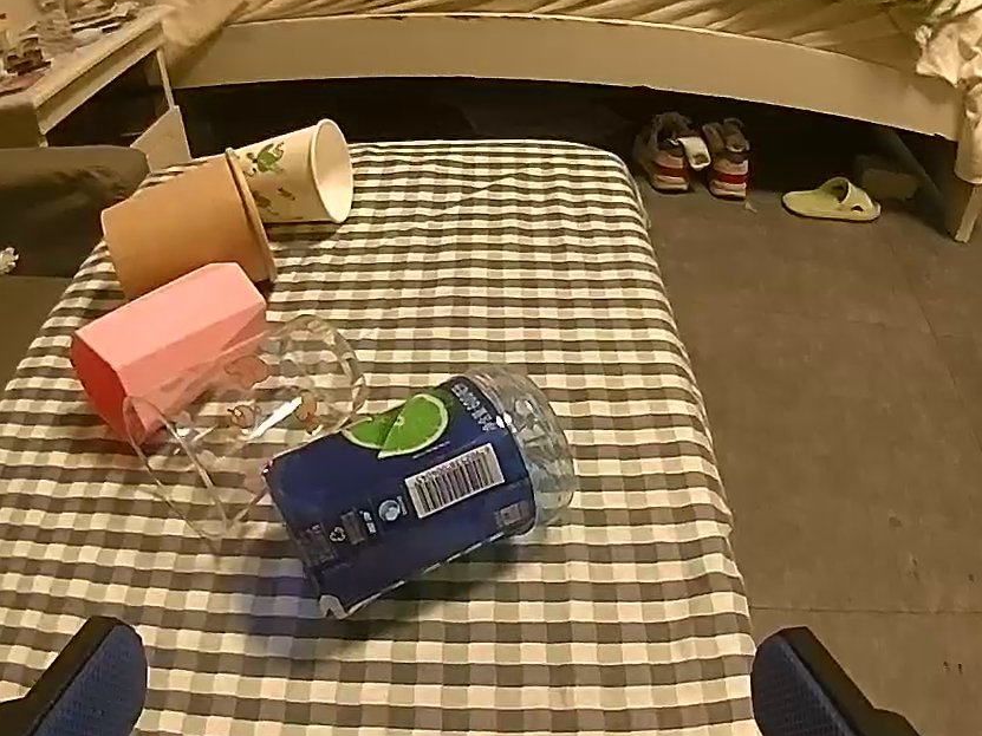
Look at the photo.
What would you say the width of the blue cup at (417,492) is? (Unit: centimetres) about 6.1 cm
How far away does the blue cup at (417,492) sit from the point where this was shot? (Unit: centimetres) about 25.8 cm
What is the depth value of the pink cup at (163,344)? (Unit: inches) about 13.0 in
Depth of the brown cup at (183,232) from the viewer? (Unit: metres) about 0.380 m
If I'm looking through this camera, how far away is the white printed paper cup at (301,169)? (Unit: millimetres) about 439 mm
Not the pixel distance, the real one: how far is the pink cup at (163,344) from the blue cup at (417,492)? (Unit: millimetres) about 158 mm
